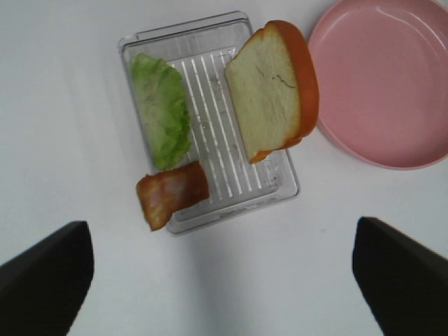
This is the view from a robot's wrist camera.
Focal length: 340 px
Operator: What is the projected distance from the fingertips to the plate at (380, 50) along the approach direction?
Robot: 32.5 centimetres
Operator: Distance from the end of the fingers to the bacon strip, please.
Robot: 22.0 centimetres
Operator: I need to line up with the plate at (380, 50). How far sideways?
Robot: 19.2 centimetres to the right
